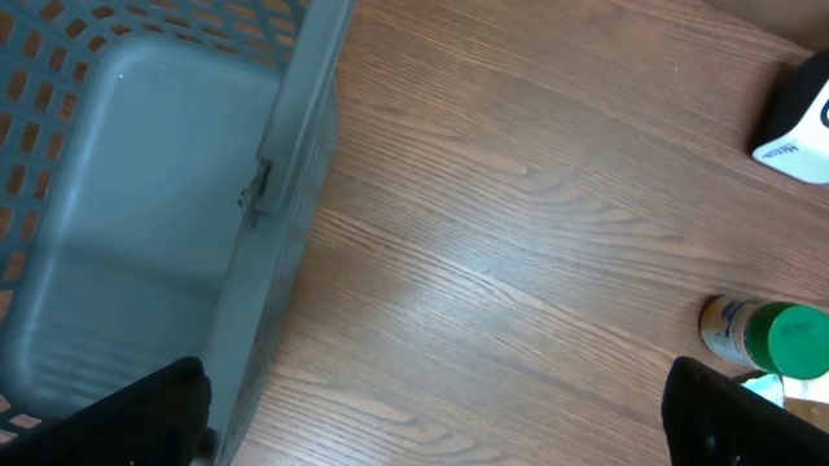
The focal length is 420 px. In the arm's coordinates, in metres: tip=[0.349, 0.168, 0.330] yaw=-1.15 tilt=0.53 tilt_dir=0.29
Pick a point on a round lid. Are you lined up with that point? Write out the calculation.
Round lid: at (798, 329)
Spot straight below the gripper: (391, 288)
Gap right in the picture ≈ 0.357 m
Gap up in the picture ≈ -0.030 m
Picture right, in the arm's axes = (cos(yaw), sin(yaw)) = (cos(-1.15), sin(-1.15)) = (0.408, -0.913)
Picture up, in the arm's axes = (-sin(yaw), cos(yaw)) = (0.913, 0.408)
Move = gap right × picture right + gap up × picture up = 0.357 × (0.408, -0.913) + (-0.030) × (0.913, 0.408) = (0.118, -0.338) m
New position = tip + move = (0.349, 0.168) + (0.118, -0.338) = (0.467, -0.170) m
Distance to move = √(0.118² + (-0.338)²) = 0.358 m
Lined up (within 0.02 m)? 0.358 ≥ 0.02, so no
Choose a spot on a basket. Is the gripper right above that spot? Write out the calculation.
Basket: at (169, 102)
Spot straight below the gripper: (391, 288)
Gap right in the picture ≈ -0.218 m
Gap up in the picture ≈ 0.181 m
Picture right, in the arm's axes = (cos(yaw), sin(yaw)) = (cos(-1.15), sin(-1.15)) = (0.408, -0.913)
Picture up, in the arm's axes = (-sin(yaw), cos(yaw)) = (0.913, 0.408)
Move = gap right × picture right + gap up × picture up = -0.218 × (0.408, -0.913) + 0.181 × (0.913, 0.408) = (0.076, 0.273) m
New position = tip + move = (0.349, 0.168) + (0.076, 0.273) = (0.425, 0.441) m
Distance to move = √(0.076² + 0.273²) = 0.283 m
Lined up (within 0.02 m)? 0.283 ≥ 0.02, so no
